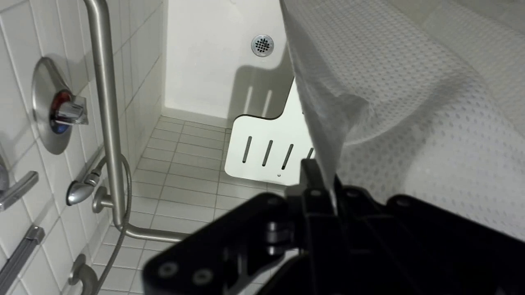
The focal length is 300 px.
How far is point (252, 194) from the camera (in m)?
1.415
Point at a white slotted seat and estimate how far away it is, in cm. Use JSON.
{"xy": [262, 152], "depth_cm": 131.7}
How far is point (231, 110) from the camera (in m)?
1.760
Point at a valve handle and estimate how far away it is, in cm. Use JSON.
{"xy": [66, 112], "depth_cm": 58.9}
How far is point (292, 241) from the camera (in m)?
0.124
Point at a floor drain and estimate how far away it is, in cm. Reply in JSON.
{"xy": [262, 45], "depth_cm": 152.6}
